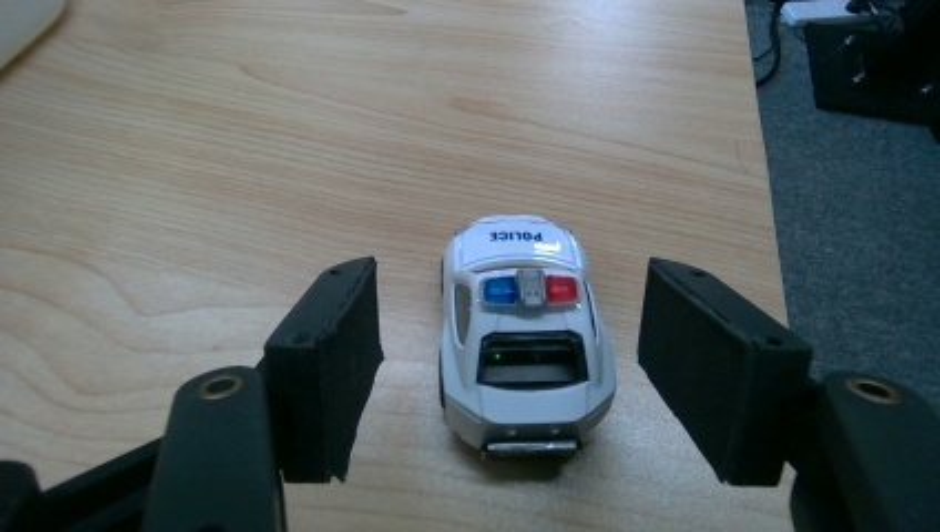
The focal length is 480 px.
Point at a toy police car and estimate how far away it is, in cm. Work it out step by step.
Position in the image: (526, 355)
Edges: (442, 335), (606, 335)
Size in pixels = 606 - 442 = 164 px
True size ≈ 3.8 cm
Depth = focal length * true size / size in pixels = 480 * 3.8 / 164 = 11.1 cm
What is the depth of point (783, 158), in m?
1.016
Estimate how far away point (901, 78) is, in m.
1.105
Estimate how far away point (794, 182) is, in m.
0.984
